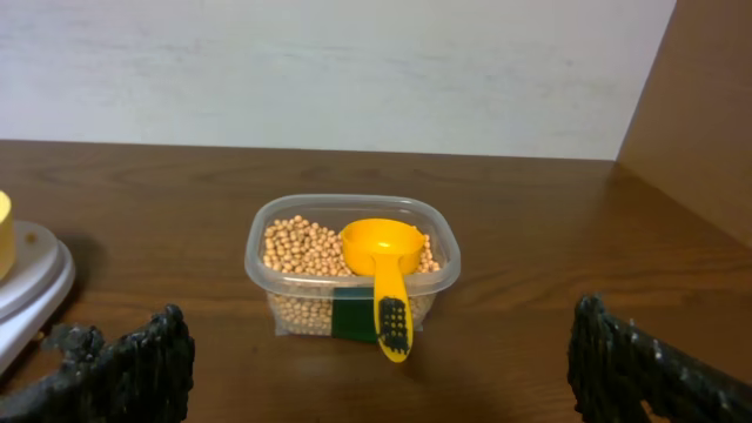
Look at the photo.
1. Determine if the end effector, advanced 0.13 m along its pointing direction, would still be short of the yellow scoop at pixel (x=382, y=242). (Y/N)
Y
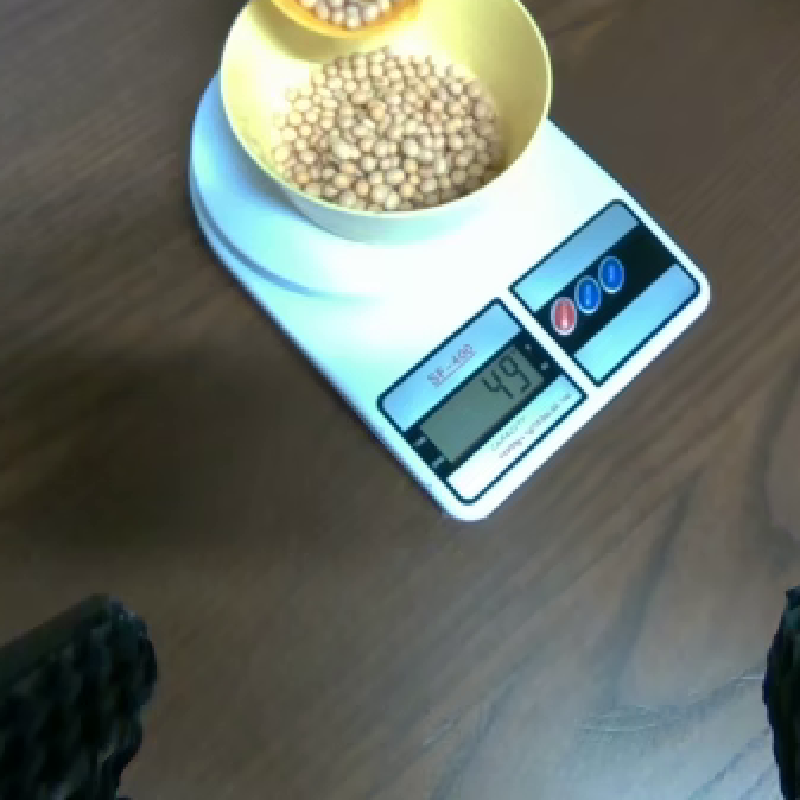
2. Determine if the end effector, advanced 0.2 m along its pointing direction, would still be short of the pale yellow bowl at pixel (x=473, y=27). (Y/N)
Y
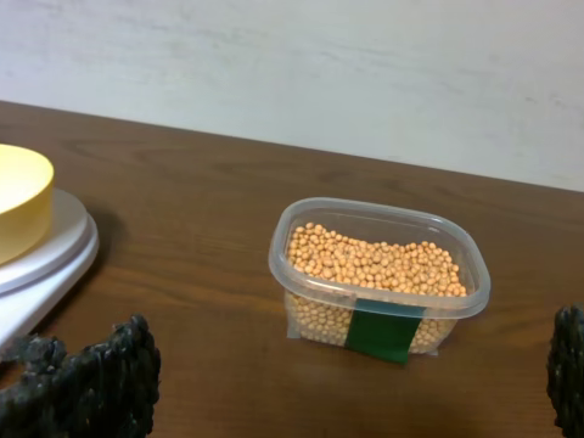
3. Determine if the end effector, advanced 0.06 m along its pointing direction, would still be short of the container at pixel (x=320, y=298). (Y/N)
Y
